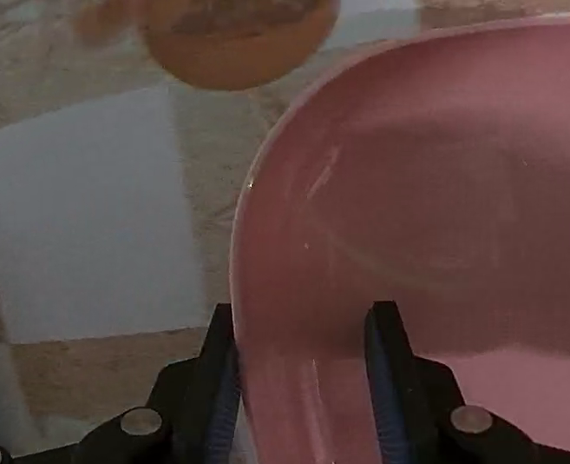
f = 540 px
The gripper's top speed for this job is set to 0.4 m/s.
Question: Estimate how far point (454, 288) lies from the pink squarish plate at (527, 194) in the physical scene. Give it in m.
Answer: 0.03 m

Question: Length of the straight line joining point (144, 225) and point (31, 95), in m?
Answer: 0.05 m

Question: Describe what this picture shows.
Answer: Two dark gripper fingers reach over the rim of a smooth pink dish-like object on a brown and whitish patterned surface, with part of an orange-brown round object at the top.

Question: distance camera the pink squarish plate at (527, 194)
Give it in m.
Answer: 0.12 m

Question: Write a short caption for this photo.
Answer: Gripper at the edge of a pink dish

Question: Has point (57, 175) got more than 0.27 m of space between it and the camera? Reply YES or NO.
Answer: NO

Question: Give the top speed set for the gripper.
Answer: 0.4 m/s

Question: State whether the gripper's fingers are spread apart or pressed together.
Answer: The fingers are spread apart.

